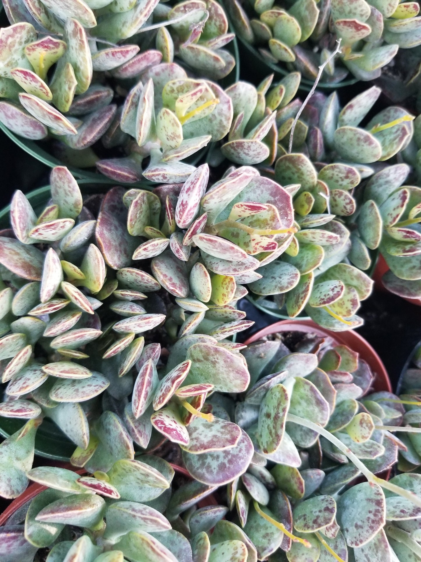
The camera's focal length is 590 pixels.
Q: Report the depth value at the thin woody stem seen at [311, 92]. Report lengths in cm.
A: Somewhere near 27.9 cm.
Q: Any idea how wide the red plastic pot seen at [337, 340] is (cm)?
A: 10.8 cm
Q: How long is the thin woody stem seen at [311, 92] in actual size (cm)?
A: It measures roughly 5.9 cm.
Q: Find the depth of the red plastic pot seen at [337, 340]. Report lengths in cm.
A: 35.5 cm from the camera.
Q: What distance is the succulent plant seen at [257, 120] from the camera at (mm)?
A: The camera is 289 mm from the succulent plant seen at [257, 120].
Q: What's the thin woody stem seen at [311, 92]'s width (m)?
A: My estimate is 0.002 m.
